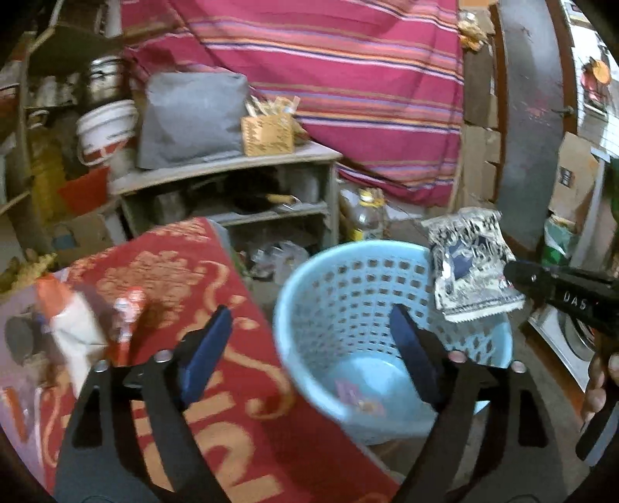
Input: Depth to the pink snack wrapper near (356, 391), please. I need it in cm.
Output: 33.0 centimeters
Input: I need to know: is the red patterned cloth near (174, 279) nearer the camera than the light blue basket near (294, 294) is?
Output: no
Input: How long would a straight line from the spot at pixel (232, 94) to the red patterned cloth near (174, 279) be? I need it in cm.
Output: 63.5 centimeters
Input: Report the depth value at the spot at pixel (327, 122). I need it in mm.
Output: 976 millimeters
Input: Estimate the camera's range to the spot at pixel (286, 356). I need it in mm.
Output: 173 millimeters
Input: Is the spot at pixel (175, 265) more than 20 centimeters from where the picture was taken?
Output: yes
